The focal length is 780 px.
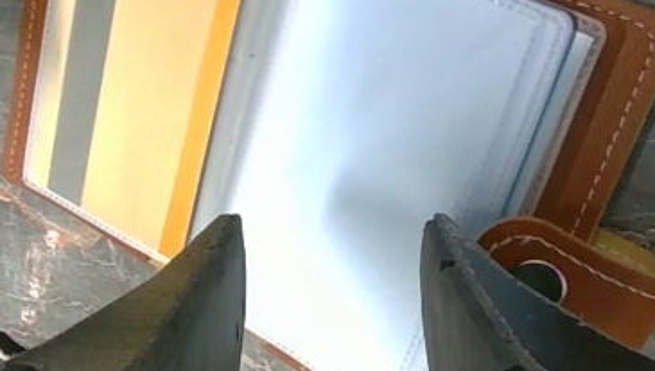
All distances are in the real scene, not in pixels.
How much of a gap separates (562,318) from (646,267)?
0.189ft

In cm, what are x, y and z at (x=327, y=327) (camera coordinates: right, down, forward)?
(0.0, 3.2, 17.8)

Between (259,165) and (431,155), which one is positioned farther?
(259,165)

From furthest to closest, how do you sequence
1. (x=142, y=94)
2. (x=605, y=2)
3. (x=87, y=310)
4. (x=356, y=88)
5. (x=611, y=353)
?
(x=87, y=310) → (x=142, y=94) → (x=356, y=88) → (x=605, y=2) → (x=611, y=353)

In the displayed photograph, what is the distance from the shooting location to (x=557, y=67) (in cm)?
14.2

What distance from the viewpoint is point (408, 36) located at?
0.15 metres

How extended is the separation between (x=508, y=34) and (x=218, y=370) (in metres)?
0.08

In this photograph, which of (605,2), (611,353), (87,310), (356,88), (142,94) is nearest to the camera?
(611,353)

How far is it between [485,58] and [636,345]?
0.06 meters

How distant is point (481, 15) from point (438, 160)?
3.0 centimetres

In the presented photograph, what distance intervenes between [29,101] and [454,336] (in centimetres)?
15.6

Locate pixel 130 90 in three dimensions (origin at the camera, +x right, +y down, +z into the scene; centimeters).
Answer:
(-4.9, -2.4, 19.2)

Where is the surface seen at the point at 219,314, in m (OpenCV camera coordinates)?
(-0.015, 0.018, 0.112)

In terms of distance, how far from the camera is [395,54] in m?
0.15

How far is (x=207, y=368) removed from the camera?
10.1 cm

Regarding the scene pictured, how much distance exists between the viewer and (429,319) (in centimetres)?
12.9

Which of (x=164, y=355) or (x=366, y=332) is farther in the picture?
(x=366, y=332)

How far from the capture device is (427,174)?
0.16 m

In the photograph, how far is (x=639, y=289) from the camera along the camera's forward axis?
0.14m

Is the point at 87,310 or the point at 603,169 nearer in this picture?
the point at 603,169

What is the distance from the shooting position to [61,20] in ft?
0.66

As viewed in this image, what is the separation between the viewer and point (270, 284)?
184mm

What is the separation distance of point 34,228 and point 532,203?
0.16m
